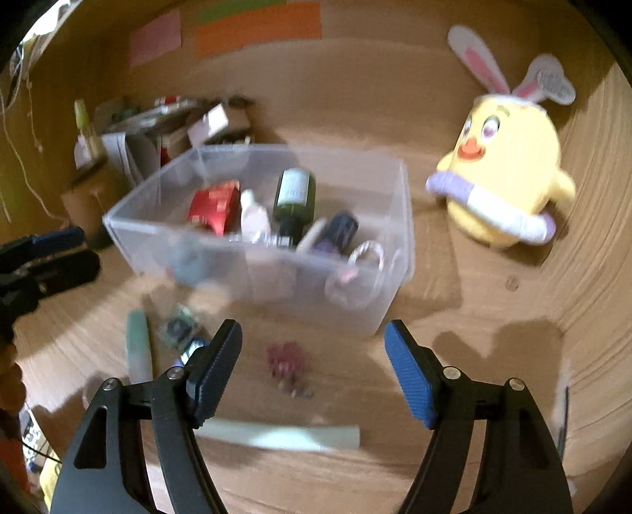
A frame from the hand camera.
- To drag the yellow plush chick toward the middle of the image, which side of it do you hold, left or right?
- left
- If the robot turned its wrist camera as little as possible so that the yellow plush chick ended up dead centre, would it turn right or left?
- right
